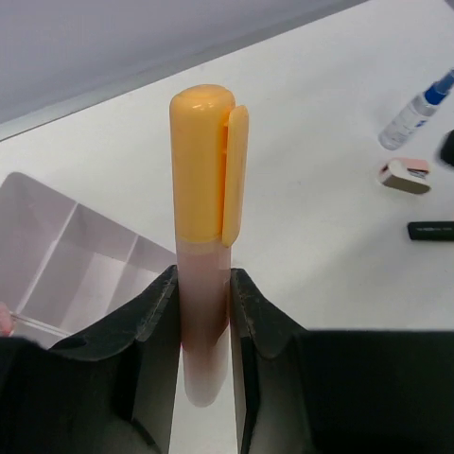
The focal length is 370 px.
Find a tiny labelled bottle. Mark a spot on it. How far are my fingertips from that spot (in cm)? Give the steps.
Where the fingertips would meet: at (207, 275), depth: about 14.9 cm
Tiny labelled bottle: at (412, 117), depth: about 45.6 cm
Ahead = object depth - fingertip depth = 45.6 - 14.9 = 30.7 cm
Right of the fingertips: about 24.4 cm
Down from the fingertips: about -16.0 cm
Straight-line distance = sqrt(ahead^2 + right^2 + down^2) = sqrt(30.7^2 + 24.4^2 + (-16.0)^2) = 42.4 cm
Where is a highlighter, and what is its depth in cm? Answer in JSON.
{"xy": [209, 127], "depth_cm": 9.2}
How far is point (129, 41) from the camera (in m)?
0.458
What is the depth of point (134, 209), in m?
0.420
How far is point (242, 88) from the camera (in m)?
0.511
